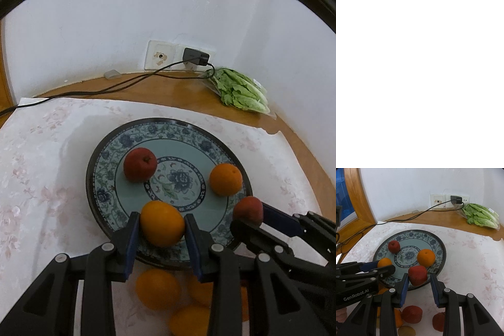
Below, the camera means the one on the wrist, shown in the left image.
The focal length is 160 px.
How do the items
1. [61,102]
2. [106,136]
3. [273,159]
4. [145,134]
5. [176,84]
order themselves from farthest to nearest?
[176,84] → [273,159] → [61,102] → [145,134] → [106,136]

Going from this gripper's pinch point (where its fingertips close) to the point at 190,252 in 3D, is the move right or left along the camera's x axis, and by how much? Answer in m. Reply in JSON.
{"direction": "right", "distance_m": 0.021}

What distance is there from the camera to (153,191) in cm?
15.0

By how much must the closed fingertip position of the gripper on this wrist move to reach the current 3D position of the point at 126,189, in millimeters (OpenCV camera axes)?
(-32, -22, 15)

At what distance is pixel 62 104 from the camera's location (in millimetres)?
213

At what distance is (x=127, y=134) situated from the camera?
0.176 m

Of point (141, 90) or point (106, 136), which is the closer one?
point (106, 136)

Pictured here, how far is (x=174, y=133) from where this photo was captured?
0.667 feet

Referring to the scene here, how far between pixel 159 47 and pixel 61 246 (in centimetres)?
44.8

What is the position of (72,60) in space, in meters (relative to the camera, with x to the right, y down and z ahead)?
(-0.193, -0.228, 0.230)

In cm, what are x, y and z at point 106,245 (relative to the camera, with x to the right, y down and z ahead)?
(-3.3, 4.2, 7.4)

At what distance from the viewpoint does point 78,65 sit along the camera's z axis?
0.249 m

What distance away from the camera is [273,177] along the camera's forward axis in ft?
0.727

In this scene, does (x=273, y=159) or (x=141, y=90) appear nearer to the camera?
(x=273, y=159)

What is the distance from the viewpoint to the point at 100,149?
148 mm

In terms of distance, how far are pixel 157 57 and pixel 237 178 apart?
373mm

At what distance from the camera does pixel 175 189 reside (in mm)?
158

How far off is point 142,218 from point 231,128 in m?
0.241

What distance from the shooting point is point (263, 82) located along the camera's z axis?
18.51 inches

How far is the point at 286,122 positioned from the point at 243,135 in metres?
0.385

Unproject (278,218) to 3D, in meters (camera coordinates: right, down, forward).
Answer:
(0.104, 0.045, 0.116)

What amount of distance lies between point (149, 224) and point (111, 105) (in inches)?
8.27

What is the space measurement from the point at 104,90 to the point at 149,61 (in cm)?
16.9

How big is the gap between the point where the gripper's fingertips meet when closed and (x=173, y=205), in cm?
2.3

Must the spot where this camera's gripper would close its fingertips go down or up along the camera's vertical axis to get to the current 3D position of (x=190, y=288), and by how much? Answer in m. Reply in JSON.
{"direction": "down", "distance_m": 0.046}

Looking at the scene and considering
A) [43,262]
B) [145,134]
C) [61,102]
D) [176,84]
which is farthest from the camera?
[176,84]

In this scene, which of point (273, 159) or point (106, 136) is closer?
point (106, 136)
